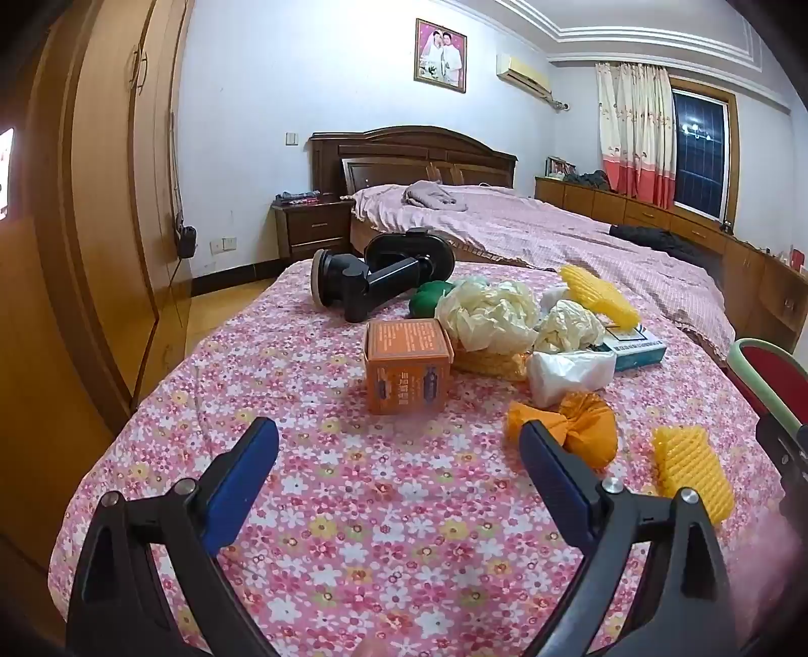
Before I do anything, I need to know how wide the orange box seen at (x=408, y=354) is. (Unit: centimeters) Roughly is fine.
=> Just about 5 cm.
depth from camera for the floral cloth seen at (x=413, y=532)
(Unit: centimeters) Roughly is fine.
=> Depth: 12 cm.
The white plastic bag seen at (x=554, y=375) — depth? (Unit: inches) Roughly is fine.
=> Somewhere near 7 in.
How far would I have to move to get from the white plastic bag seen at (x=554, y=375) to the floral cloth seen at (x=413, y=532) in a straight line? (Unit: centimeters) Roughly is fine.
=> 13 cm or so.
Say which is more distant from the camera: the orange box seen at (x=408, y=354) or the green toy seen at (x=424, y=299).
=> The green toy, it's more distant.
